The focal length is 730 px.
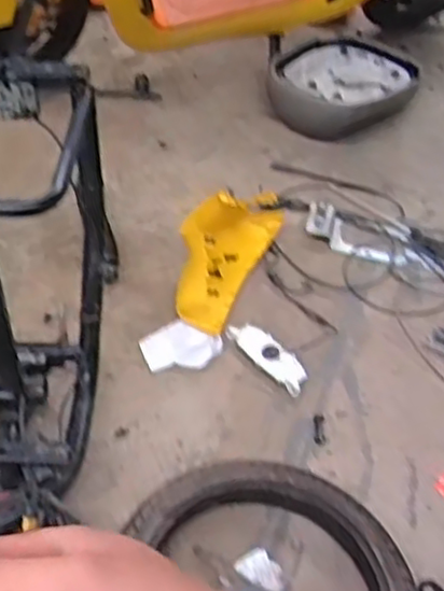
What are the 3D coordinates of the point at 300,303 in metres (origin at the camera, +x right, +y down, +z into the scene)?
(0.131, 0.012, 1.244)

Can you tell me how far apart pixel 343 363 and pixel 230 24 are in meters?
0.786

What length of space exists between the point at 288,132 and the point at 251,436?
29.55 inches

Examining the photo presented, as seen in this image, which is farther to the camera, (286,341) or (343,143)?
(343,143)

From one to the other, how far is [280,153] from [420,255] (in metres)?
0.366

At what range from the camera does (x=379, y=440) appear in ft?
3.509

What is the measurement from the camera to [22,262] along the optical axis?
48.97 inches

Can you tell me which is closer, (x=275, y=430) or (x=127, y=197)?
(x=275, y=430)

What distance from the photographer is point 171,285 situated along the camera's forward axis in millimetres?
1238

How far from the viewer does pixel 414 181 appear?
5.024ft

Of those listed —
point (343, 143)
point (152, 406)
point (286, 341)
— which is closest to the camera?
point (152, 406)

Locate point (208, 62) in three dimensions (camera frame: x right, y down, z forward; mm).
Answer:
(-34, -560, 1749)

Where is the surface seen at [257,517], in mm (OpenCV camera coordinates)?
(45, 292, 963)

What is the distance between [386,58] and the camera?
1716 millimetres

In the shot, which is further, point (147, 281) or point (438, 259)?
point (438, 259)

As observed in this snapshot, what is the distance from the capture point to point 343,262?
1308mm

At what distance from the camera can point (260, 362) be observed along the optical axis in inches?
44.25

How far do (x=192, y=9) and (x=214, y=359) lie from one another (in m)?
0.779

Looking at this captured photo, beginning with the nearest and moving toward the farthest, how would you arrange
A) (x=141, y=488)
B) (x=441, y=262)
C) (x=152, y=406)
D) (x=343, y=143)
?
1. (x=141, y=488)
2. (x=152, y=406)
3. (x=441, y=262)
4. (x=343, y=143)

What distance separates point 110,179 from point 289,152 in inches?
14.99

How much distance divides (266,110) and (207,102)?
0.133m

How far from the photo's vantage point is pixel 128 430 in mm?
1027

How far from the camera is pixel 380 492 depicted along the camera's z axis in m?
1.008
